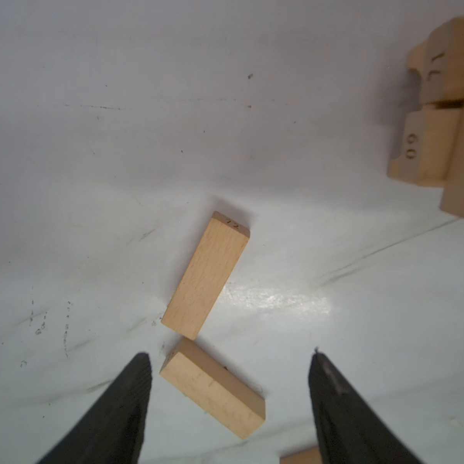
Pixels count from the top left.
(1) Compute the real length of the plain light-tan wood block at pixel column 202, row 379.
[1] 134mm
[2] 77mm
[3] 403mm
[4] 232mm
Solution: [2] 77mm
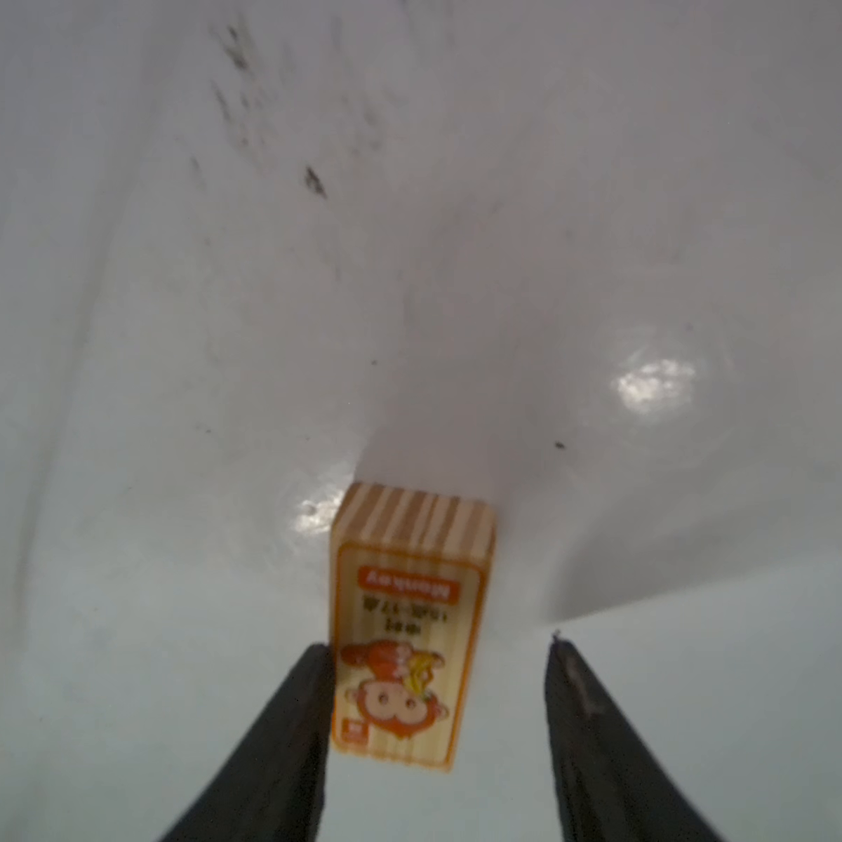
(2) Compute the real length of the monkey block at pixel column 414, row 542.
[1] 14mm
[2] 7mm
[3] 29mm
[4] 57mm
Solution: [4] 57mm
